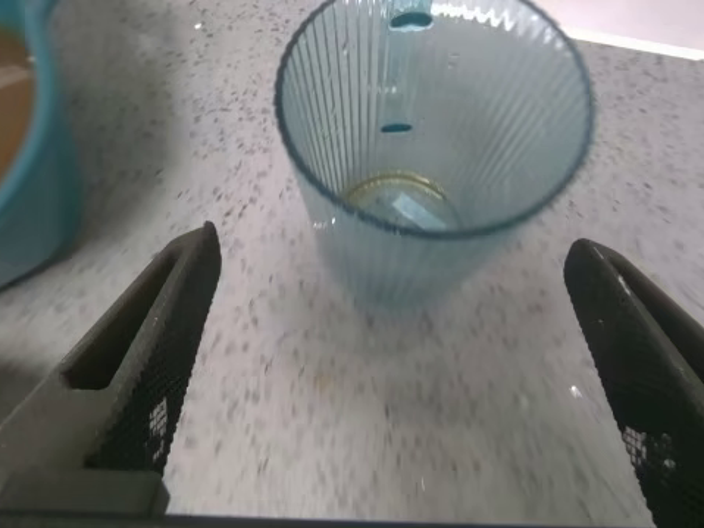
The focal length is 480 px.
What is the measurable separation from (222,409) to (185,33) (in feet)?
0.674

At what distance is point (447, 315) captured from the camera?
0.215 m

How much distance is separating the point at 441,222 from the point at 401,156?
3.7cm

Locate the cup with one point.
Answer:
(435, 140)

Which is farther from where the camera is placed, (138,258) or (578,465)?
(138,258)

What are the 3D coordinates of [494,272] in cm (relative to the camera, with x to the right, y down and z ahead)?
(6.6, 0.4, 22.3)

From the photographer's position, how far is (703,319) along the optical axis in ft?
0.709

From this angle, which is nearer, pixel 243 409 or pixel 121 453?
pixel 121 453

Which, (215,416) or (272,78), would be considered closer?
(215,416)

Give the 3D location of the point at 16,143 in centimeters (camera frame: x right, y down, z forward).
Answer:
(-16.9, -6.1, 23.9)

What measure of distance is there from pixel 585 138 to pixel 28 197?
17.1 centimetres

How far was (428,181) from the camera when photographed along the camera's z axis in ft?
0.764

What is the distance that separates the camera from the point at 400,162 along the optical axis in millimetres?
227

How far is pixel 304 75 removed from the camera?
13.8cm

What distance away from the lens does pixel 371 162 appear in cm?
22.1

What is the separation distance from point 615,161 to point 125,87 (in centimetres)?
25.9

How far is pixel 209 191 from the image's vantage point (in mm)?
235

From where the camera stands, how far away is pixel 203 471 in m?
0.193
